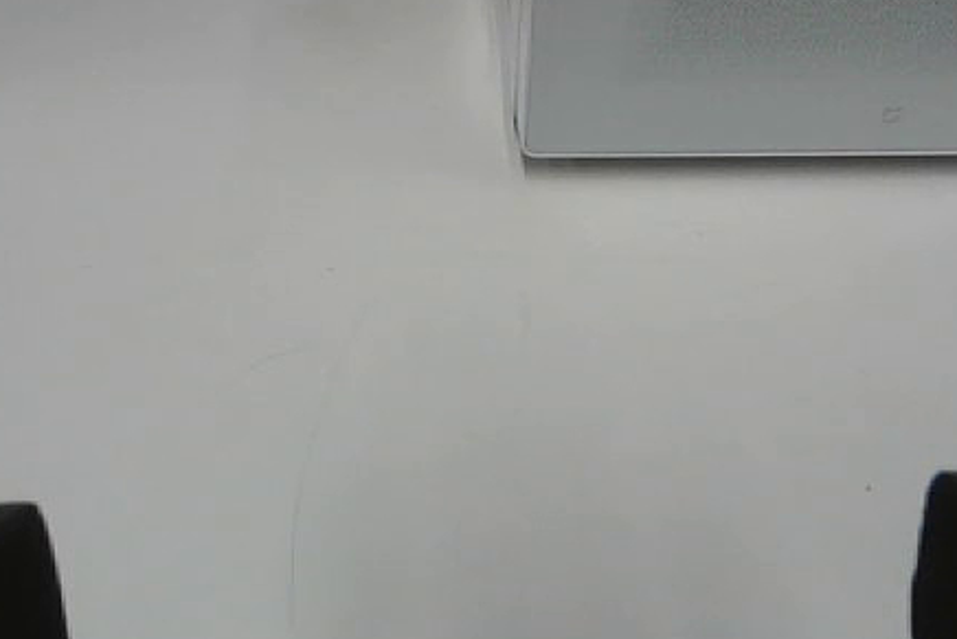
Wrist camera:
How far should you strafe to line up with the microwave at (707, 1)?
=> 100 mm to the right.
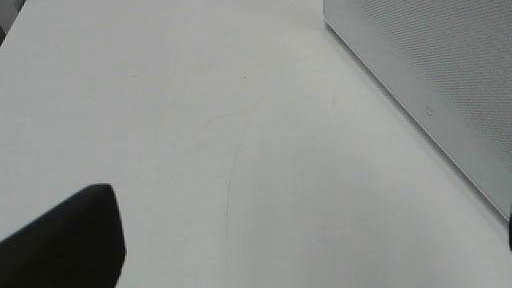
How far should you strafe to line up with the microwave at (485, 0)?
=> 112 mm to the right.
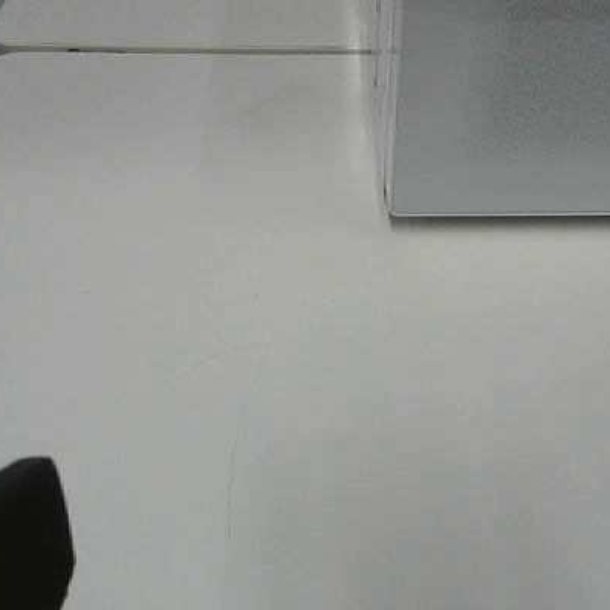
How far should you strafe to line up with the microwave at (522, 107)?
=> 102 mm to the right.
